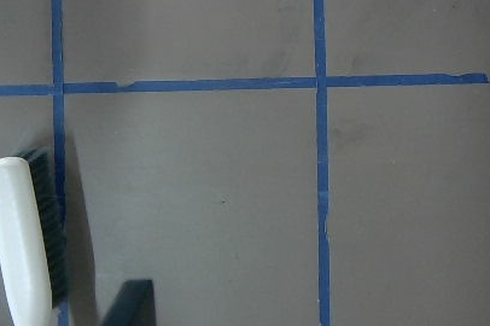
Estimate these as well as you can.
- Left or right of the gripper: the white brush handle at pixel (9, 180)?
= left
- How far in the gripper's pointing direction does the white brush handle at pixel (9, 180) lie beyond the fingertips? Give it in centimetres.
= 30.4
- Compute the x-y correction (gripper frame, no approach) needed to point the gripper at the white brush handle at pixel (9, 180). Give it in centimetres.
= left: 24.1; down: 4.8
